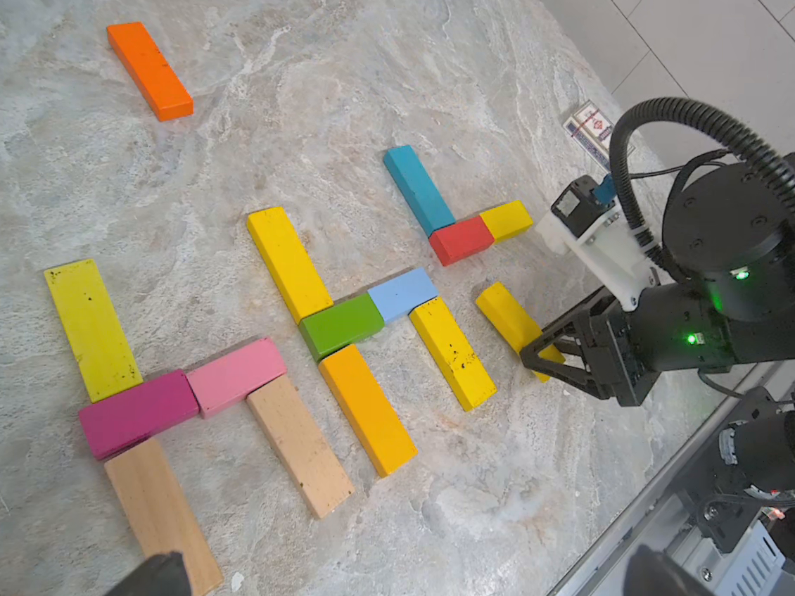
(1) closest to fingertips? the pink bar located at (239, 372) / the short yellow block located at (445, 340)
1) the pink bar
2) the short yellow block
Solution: 1)
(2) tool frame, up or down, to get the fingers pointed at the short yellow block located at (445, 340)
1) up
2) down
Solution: 2)
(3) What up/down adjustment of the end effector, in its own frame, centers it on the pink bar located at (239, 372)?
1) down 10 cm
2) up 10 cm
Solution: 1)
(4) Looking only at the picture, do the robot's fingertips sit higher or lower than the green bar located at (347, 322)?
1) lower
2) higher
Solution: 1)
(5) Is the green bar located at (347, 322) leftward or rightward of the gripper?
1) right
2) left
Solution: 2)
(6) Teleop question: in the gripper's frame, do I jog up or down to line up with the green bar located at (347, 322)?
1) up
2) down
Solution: 2)
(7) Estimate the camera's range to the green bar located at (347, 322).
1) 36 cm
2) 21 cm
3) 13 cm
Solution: 1)
